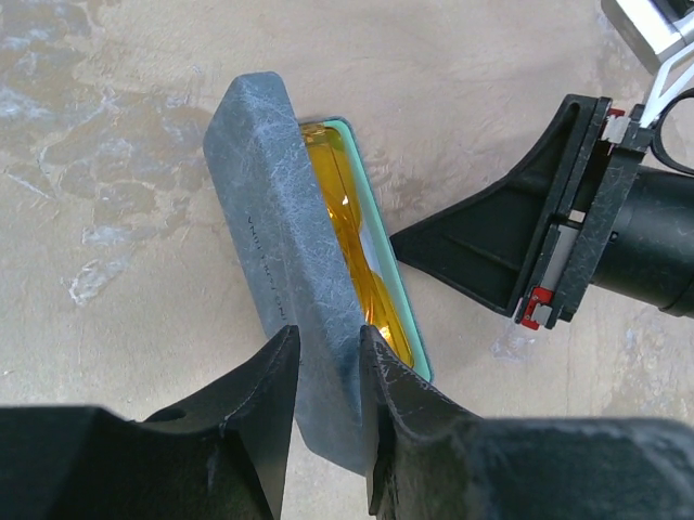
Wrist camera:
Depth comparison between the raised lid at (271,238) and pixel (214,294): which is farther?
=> pixel (214,294)
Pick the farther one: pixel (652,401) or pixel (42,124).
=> pixel (652,401)
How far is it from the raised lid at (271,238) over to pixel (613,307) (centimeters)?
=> 27.6
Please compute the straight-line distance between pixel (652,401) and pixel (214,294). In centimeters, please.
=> 33.1
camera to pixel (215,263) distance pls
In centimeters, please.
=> 22.0
